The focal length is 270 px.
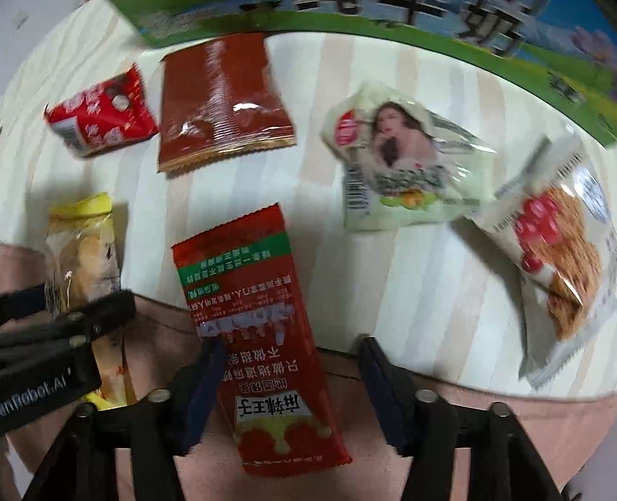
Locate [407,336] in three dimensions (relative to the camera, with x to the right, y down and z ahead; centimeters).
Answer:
(4.5, 3.8, 11.2)

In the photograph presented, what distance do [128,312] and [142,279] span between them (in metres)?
0.021

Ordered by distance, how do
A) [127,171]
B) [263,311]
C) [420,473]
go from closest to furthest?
[420,473], [263,311], [127,171]

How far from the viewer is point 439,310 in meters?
0.112

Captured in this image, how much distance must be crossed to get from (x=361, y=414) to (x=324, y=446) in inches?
0.96

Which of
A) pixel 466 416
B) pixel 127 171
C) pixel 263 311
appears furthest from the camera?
pixel 127 171

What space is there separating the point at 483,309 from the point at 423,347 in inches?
1.45

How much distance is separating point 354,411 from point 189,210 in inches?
5.05

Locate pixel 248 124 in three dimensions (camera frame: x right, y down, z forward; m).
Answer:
(-0.028, -0.062, 0.119)

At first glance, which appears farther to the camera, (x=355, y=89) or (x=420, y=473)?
(x=355, y=89)

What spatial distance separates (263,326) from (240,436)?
0.064m

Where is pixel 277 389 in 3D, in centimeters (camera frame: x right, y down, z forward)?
(-1.3, 6.1, 10.7)

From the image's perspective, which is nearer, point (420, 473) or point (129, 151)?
point (420, 473)

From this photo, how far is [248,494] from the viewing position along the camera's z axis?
0.368 feet

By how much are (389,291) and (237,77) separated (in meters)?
0.133

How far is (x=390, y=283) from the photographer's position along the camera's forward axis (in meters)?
0.115

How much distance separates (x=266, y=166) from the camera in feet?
0.402

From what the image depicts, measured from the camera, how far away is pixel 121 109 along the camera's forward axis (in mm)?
124

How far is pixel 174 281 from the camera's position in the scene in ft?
0.403

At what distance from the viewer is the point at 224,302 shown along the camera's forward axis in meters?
0.108

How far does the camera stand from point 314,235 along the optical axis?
0.118 meters

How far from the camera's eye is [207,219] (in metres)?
0.123
